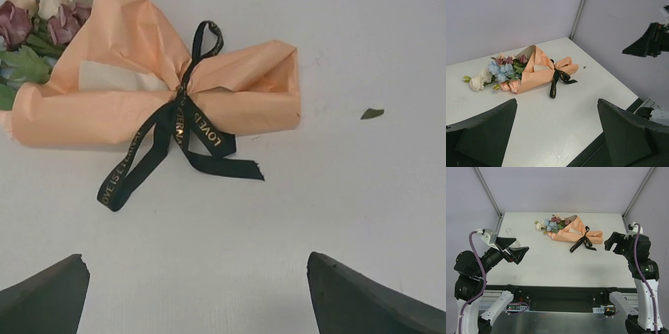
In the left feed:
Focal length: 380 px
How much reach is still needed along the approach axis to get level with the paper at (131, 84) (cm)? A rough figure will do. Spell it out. thirty-five centimetres
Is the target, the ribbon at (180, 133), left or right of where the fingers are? left
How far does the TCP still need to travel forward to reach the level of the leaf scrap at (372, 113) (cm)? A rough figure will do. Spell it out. thirty-one centimetres
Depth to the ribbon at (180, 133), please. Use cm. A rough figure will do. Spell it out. forty-seven centimetres
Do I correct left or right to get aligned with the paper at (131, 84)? left
